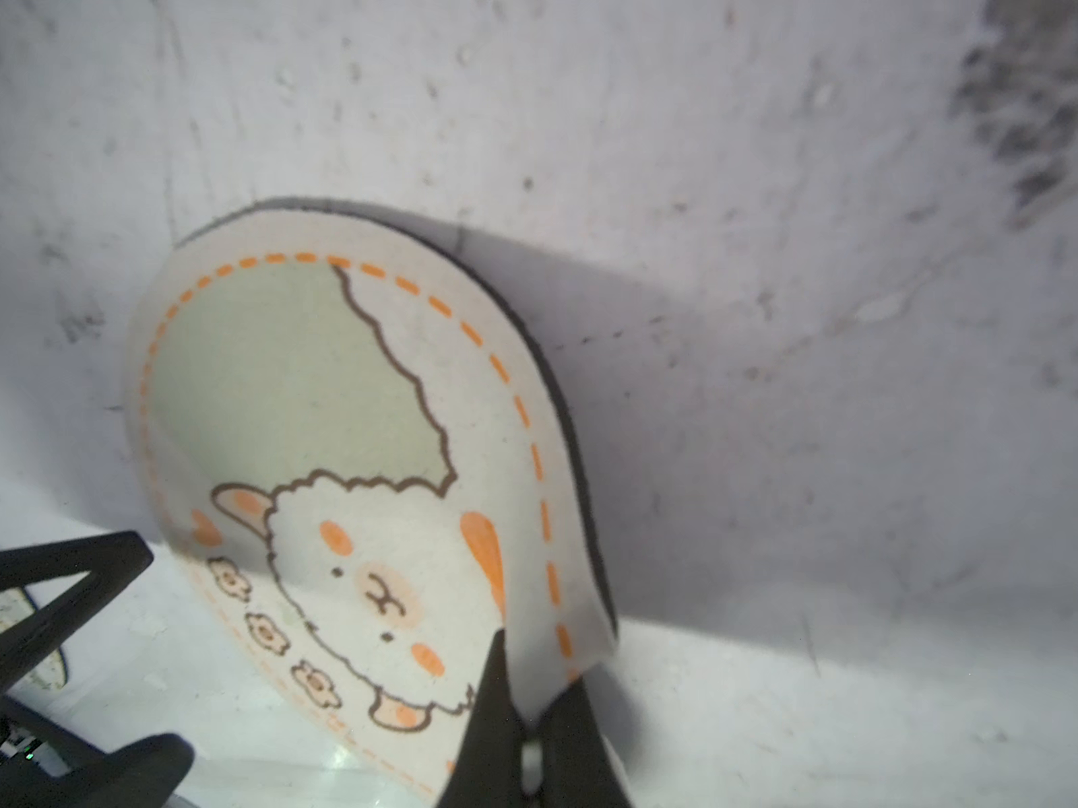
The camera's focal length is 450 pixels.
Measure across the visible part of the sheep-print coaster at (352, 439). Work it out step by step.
True span ~ 11.6 cm
Opposite edges: (189, 243), (549, 704)
Span in pixels = sqrt((549 - 189)**2 + (704 - 243)**2) = 585 px
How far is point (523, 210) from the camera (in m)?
0.073
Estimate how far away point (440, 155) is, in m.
0.075
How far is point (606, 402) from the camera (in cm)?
8.1
